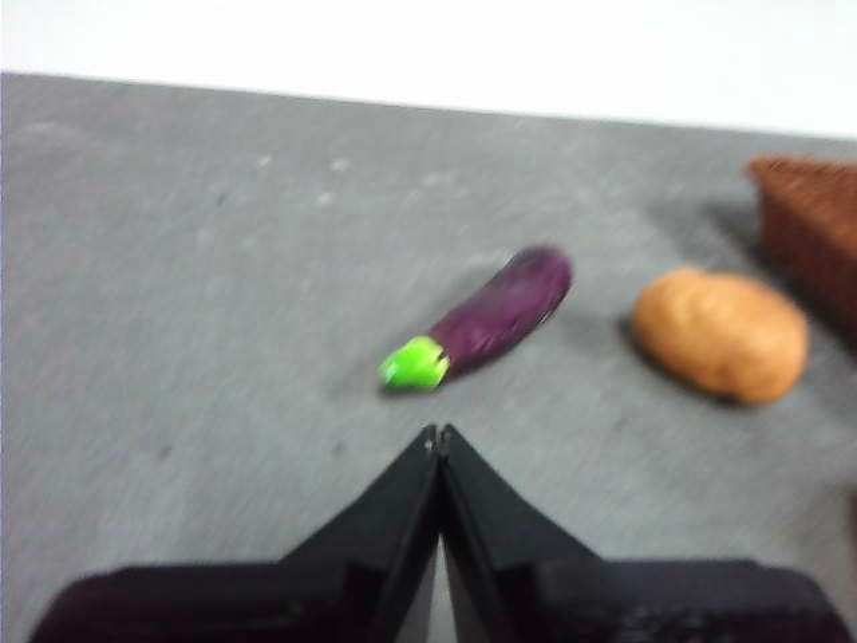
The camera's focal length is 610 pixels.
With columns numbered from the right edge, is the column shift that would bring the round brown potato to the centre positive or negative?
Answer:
positive
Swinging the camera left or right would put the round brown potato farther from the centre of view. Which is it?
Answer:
left
